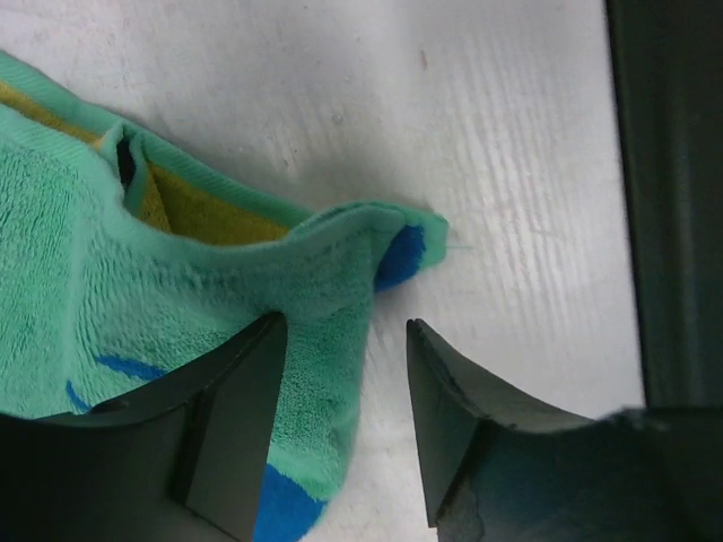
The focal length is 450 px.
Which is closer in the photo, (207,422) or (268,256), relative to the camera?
(207,422)

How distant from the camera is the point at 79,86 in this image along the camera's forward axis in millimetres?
153

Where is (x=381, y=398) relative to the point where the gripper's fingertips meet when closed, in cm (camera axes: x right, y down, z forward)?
(1.4, 3.4, 3.7)

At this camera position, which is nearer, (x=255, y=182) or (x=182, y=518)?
(x=182, y=518)

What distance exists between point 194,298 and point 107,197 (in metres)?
0.038

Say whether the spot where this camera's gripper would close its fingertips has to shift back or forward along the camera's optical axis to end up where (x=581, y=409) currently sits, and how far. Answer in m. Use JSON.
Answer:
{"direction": "forward", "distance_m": 0.032}

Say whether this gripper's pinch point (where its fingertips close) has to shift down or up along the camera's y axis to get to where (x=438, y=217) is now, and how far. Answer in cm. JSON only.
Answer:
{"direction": "up", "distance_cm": 3.7}

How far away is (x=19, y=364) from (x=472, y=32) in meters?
0.185

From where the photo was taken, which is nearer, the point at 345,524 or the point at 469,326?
the point at 469,326

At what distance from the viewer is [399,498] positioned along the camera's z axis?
203mm

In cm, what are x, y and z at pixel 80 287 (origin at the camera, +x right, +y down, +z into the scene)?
(-8.3, 0.3, 13.1)

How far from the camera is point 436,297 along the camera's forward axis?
17.0cm

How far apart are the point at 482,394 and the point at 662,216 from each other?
0.117m

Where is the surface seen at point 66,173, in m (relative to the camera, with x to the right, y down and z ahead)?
(-0.090, -0.031, 0.134)

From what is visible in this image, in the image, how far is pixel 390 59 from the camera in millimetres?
143

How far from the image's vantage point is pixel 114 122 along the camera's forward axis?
0.498 feet

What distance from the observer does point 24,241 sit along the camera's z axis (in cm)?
14.2

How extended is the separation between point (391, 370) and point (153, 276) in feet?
0.328

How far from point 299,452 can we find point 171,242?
0.093m

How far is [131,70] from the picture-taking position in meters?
0.150

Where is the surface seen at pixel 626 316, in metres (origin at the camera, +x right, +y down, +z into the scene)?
(0.101, 0.015, 0.167)

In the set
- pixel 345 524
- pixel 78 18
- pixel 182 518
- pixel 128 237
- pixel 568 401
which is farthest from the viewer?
pixel 345 524

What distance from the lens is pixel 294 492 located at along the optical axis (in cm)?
18.4

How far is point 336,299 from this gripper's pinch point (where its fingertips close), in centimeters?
1.2

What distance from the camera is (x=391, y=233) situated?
14.6 centimetres

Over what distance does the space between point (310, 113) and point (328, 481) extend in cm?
14.0

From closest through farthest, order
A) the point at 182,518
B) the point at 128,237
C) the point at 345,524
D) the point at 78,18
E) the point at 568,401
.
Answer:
1. the point at 182,518
2. the point at 128,237
3. the point at 78,18
4. the point at 568,401
5. the point at 345,524
